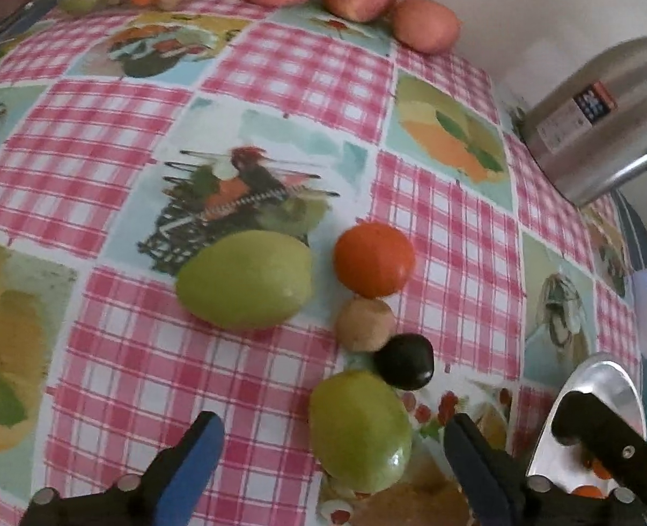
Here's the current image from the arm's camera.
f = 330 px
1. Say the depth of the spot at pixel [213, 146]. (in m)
0.169
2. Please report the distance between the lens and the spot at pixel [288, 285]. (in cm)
11.8
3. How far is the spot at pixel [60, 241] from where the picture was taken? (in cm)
12.6
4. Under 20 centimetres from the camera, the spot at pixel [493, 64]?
No.
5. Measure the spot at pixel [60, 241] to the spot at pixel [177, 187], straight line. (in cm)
6.7
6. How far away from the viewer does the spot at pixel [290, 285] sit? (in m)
0.118
